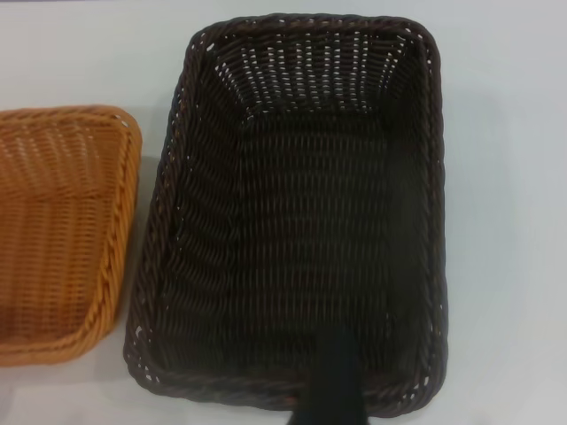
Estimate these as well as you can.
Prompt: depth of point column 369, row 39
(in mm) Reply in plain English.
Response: It's roughly 434 millimeters from the lens.

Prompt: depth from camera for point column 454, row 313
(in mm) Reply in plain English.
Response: Point column 454, row 313 sits about 427 millimeters away.

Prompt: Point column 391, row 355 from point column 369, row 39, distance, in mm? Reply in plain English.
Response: It's about 248 millimeters.

